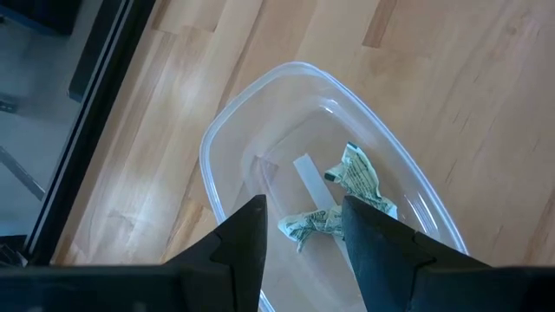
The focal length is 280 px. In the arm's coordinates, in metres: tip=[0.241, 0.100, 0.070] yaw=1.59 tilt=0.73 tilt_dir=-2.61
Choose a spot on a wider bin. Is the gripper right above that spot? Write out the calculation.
Wider bin: pixel (296, 116)
Spot straight below the gripper: (337, 216)
Gap right in the image ≈ -0.027 m
Gap up in the image ≈ 0.069 m
Image right, in the arm's axes = (cos(yaw), sin(yaw)) = (cos(1.59), sin(1.59)) = (-0.019, 1.000)
Image up, in the arm's axes = (-sin(yaw), cos(yaw)) = (-1.000, -0.019)
Move = gap right * image right + gap up * image up = -0.027 * (-0.019, 1.000) + 0.069 * (-1.000, -0.019) = (-0.068, -0.028) m
Goal = tip + move = (0.241, 0.100) + (-0.068, -0.028) = (0.173, 0.072) m
Length of the move = sqrt((-0.068)^2 + (-0.028)^2) = 0.074 m
Lined up (within 0.02 m)? 0.074 >= 0.02, so no
